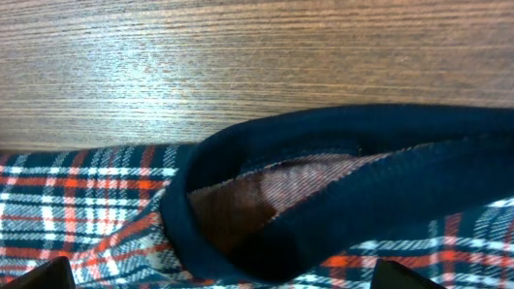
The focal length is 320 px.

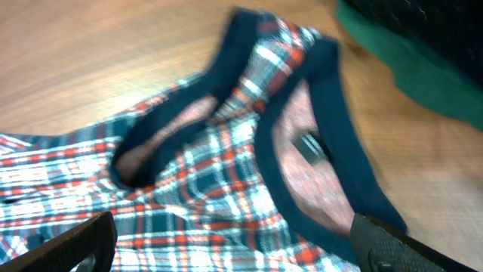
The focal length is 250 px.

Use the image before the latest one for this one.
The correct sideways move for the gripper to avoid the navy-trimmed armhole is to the left.
